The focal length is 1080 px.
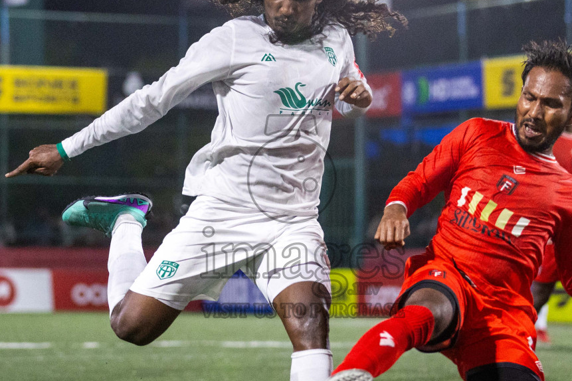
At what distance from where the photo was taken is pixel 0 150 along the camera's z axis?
22.3 m

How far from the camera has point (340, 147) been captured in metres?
21.6

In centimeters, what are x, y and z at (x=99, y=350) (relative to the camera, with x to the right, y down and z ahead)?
(-197, 168, 1133)

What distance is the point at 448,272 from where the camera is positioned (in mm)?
4498

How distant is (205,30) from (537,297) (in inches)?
588

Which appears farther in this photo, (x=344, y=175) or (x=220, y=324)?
(x=344, y=175)

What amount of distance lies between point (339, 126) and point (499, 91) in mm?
3600

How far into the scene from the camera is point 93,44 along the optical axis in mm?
22662

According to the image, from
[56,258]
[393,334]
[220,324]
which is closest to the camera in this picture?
[393,334]

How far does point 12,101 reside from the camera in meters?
22.2

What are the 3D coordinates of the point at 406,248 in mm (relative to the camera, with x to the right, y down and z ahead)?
(2175, 1051, 19417)

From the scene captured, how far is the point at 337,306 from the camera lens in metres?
16.9

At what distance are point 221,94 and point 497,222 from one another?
1307 mm

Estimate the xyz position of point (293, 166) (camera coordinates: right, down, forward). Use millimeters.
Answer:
(34, -102, 4527)

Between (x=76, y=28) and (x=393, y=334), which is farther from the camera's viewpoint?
(x=76, y=28)

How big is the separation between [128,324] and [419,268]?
127 centimetres

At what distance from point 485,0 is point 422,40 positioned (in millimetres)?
1473

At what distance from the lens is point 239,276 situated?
55.3ft

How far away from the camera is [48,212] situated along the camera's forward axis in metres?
22.0

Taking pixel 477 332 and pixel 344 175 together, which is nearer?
pixel 477 332

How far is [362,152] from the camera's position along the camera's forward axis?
809 inches

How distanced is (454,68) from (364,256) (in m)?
4.22

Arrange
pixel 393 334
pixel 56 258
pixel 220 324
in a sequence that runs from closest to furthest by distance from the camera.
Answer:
pixel 393 334
pixel 220 324
pixel 56 258
